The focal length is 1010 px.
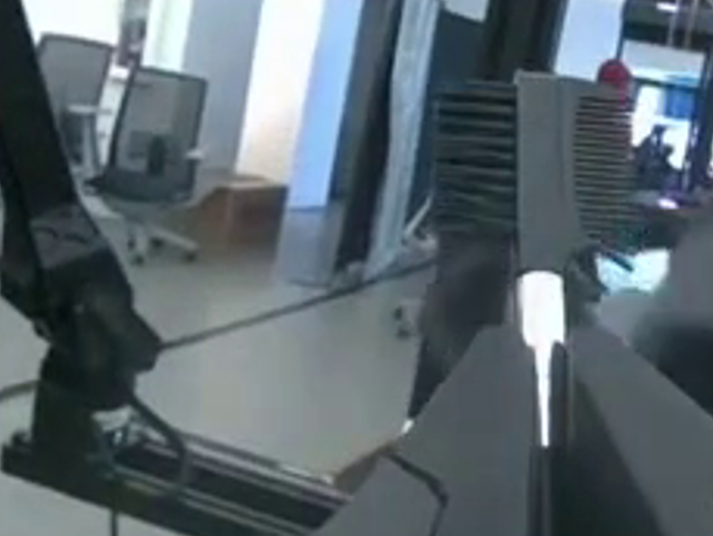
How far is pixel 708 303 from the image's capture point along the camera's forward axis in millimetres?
144

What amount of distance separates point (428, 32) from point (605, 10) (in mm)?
1054

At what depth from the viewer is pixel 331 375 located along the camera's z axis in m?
3.688

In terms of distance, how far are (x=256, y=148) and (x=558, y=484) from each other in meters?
5.099

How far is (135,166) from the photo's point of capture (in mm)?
4637

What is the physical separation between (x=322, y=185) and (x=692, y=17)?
2028 mm

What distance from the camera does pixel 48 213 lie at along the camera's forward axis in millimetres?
627

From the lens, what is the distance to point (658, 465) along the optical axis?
0.242 ft

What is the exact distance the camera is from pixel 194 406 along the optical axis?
124.55 inches

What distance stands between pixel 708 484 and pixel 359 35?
17.345ft

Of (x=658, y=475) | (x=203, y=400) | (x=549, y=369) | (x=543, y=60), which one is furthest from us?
(x=203, y=400)

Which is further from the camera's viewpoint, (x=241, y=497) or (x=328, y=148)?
(x=328, y=148)

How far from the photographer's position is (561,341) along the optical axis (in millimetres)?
100

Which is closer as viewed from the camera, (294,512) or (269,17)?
(294,512)

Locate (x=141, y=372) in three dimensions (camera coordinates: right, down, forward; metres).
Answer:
(-0.135, 0.065, 0.664)

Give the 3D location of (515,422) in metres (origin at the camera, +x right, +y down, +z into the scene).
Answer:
(0.013, 0.012, 0.082)

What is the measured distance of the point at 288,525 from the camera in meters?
0.620

